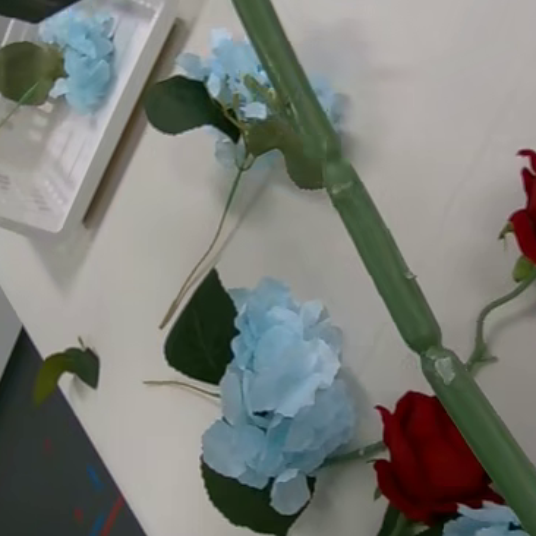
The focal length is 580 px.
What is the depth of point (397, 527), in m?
0.35
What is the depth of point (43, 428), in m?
2.38
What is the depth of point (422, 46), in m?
0.46
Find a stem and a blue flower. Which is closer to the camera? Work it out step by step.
Stem: pixel (479, 353), depth ≈ 37.2 cm
Blue flower: pixel (88, 50), depth ≈ 77.2 cm
Depths: 37.2 < 77.2
Answer: stem
